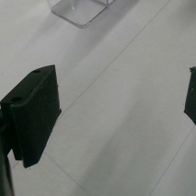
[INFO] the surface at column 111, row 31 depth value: 21.0 centimeters
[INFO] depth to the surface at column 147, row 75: 17.7 centimeters
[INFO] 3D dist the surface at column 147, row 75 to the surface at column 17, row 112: 12.7 centimeters
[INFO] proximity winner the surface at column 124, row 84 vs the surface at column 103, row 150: the surface at column 103, row 150
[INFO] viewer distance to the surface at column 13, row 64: 21.1 centimeters
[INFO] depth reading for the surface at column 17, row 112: 7.6 centimeters
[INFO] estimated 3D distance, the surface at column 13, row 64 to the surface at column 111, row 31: 10.7 centimeters
